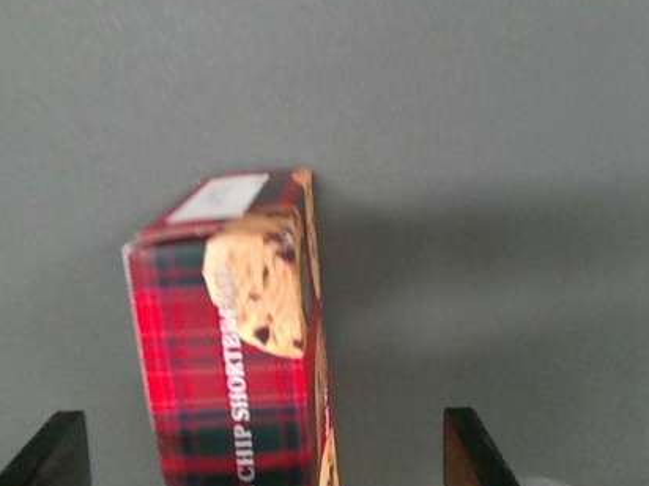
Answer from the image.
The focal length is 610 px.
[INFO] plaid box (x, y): <246, 381>
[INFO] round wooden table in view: No.
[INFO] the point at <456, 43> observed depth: 21.4 cm.
